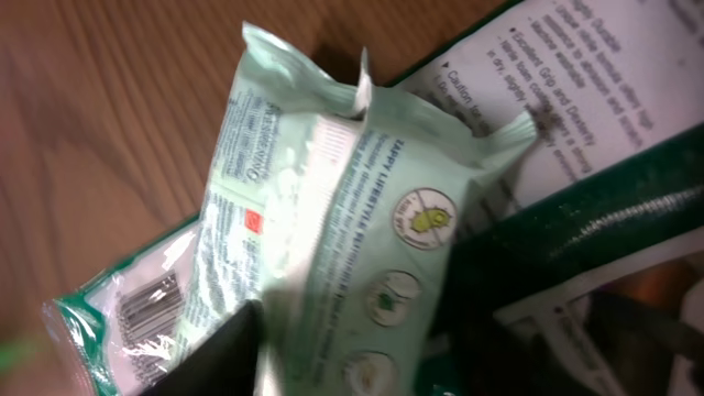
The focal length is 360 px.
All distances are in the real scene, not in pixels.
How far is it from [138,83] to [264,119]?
0.319 ft

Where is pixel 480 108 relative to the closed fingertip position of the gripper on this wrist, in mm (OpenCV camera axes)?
(36, -59, 1)

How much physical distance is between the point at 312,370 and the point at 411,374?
22 millimetres

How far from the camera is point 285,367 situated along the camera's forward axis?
8.3 cm

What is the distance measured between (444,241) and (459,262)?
3.0cm

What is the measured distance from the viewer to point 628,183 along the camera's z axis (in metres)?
0.084

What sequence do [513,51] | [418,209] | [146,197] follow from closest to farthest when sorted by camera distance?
[418,209] → [513,51] → [146,197]

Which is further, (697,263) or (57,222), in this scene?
(57,222)

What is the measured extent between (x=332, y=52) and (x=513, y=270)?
0.290 feet

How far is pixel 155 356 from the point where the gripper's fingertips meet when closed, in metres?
0.079

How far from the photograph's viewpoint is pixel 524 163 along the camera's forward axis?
92 millimetres

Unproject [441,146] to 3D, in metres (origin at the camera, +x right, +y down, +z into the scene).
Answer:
(0.020, -0.010, 0.075)

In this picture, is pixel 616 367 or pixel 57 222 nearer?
pixel 616 367

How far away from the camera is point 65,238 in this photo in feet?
0.531

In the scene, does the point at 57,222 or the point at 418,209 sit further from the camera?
the point at 57,222

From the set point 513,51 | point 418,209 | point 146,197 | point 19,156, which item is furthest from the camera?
point 19,156

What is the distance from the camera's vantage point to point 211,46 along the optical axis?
0.137 m

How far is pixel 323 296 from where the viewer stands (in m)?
0.077

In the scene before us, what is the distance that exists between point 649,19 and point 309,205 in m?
0.091

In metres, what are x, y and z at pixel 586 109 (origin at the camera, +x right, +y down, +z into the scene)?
(0.059, -0.021, 0.087)

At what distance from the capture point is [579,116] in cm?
8.8

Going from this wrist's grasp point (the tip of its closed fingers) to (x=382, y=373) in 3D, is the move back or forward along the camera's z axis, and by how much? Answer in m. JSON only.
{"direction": "back", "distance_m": 0.018}

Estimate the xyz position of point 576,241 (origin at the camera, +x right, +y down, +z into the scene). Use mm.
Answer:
(57, 11, 88)

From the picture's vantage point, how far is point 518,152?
0.271 feet

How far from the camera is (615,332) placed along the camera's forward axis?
0.084 metres

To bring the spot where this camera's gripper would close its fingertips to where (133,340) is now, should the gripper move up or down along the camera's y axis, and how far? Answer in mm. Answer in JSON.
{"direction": "down", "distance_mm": 19}

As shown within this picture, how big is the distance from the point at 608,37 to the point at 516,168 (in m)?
0.038
